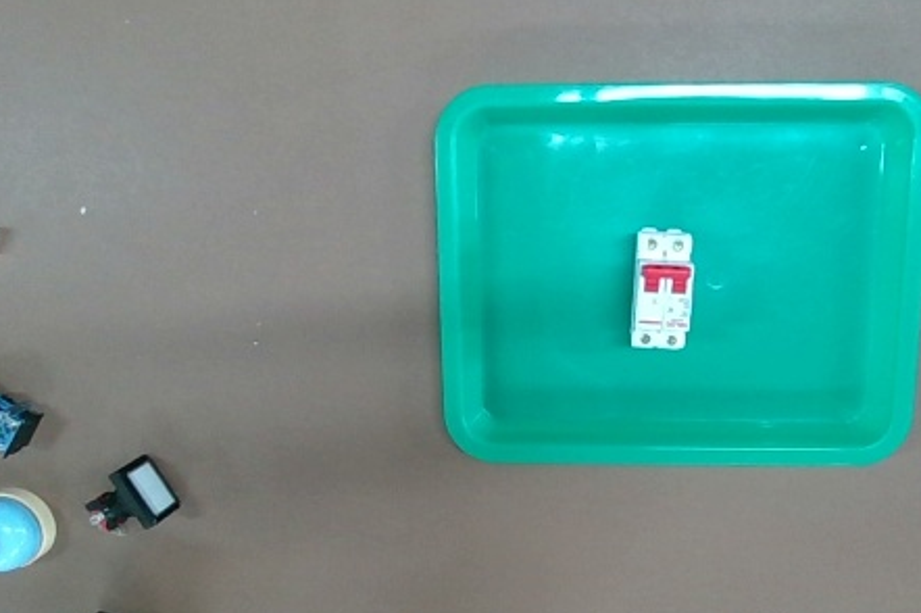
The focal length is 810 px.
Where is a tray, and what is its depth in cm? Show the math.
Pixel: (799, 184)
Edges: (685, 84), (685, 463)
Size in the image = 463 - 84 = 379 px
Physical size ≈ 26.1 cm
Distance from the camera = focal length × physical size / size in the image = 810 × 26.1 / 379 = 55.8 cm
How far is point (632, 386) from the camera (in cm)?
59.4
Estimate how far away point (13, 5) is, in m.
0.562
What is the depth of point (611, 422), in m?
0.598
